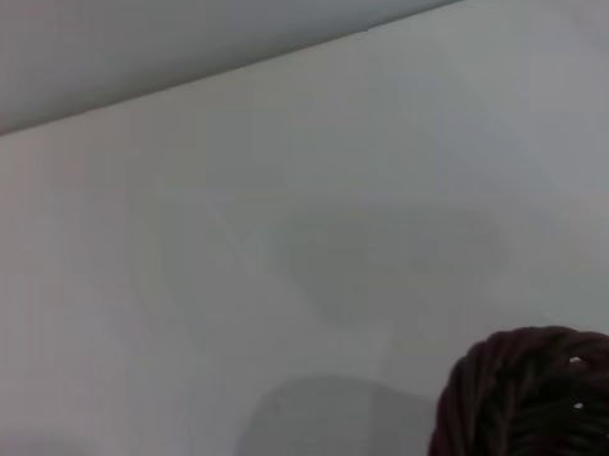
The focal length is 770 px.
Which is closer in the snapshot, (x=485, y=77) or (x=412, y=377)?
(x=412, y=377)

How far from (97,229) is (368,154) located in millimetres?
122

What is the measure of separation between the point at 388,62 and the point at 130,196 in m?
0.14

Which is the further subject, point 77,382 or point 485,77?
point 485,77

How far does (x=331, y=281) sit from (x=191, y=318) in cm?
5.8

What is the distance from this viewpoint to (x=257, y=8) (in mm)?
357

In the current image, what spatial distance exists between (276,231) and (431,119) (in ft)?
0.30

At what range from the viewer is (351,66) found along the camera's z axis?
376 millimetres

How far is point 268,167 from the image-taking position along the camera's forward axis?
343mm

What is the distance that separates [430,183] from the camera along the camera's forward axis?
336mm

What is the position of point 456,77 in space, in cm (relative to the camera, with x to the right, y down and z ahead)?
(7.2, -7.1, 37.4)

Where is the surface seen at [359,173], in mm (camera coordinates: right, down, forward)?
(24, -24, 339)

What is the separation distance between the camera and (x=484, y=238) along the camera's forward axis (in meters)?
0.32

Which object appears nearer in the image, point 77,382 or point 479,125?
point 77,382

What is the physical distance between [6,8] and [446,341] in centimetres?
20.8

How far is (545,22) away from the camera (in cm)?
40.3

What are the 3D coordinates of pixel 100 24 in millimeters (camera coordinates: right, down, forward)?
(-83, -83, 317)

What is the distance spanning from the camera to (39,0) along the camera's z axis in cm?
29.4

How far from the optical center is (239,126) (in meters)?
0.36

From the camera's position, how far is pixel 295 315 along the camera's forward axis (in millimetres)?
298

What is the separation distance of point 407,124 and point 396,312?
98 millimetres
